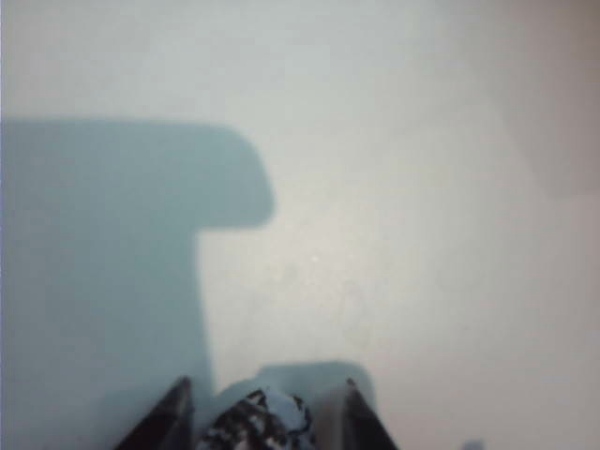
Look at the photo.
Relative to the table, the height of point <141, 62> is 0.000 m.
